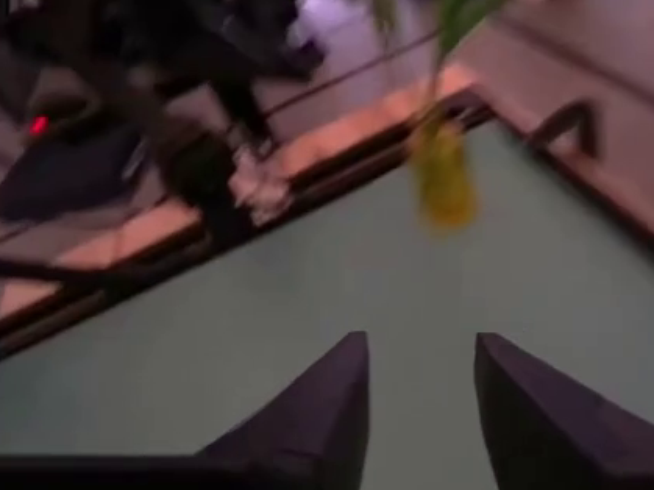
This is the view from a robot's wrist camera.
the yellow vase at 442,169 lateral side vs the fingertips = right
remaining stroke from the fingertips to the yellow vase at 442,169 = 42.6 cm
